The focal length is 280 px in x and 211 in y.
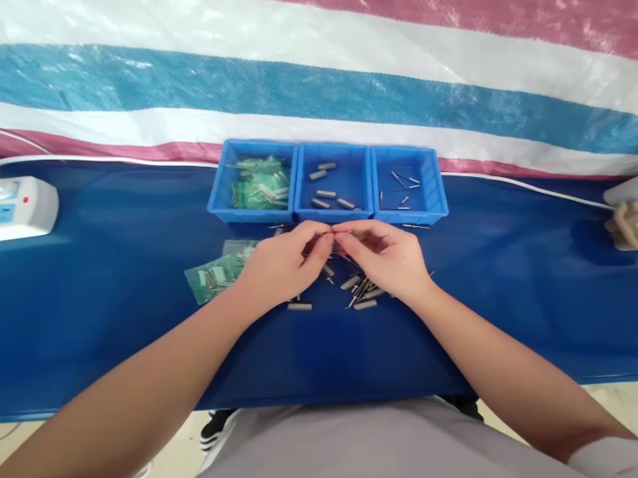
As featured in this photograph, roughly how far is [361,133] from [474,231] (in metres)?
0.42

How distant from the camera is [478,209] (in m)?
0.59

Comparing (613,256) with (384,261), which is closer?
(384,261)

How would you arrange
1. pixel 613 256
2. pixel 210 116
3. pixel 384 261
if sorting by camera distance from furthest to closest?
pixel 613 256
pixel 210 116
pixel 384 261

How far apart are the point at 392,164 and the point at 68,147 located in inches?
17.90

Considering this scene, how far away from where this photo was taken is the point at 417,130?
1.212 feet

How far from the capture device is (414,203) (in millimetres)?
409

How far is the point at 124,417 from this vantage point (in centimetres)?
23.8

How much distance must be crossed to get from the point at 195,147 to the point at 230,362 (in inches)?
14.70

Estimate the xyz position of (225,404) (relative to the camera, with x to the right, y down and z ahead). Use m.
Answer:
(-0.103, 0.250, 0.331)

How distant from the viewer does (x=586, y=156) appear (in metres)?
0.36

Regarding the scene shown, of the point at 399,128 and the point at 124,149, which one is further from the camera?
the point at 124,149

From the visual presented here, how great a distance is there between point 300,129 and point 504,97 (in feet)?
0.83

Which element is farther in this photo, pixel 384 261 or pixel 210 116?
pixel 210 116

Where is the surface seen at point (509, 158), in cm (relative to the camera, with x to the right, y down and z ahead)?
(29.8, -16.7, 39.4)

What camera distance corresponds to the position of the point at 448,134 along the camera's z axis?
371 mm

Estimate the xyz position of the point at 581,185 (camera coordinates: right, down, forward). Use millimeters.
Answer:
(456, -125, 419)

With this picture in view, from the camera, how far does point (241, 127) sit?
374mm

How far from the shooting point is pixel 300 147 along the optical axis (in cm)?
38.3

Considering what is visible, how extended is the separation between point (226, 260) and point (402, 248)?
0.22m

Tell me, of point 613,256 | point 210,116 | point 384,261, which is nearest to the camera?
point 384,261

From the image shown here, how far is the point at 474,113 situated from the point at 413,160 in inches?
4.36

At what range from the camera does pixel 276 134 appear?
385mm
